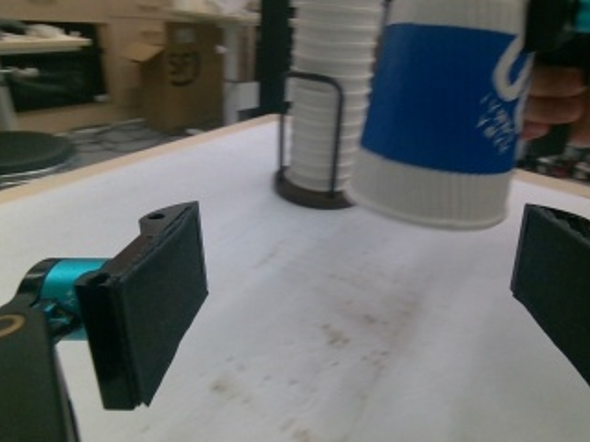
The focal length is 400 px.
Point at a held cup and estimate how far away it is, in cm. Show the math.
Pixel: (439, 111)
Opposite edges: (371, 93), (520, 121)
Apparent size = sqrt((520 - 371)**2 + (121 - 93)**2) = 152 px
Actual size ~ 6.1 cm
Distance = focal length * actual size / apparent size = 400 * 6.1 / 152 = 16.1 cm
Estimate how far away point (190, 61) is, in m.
2.523
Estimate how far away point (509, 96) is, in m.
0.152
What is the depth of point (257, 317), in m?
0.263
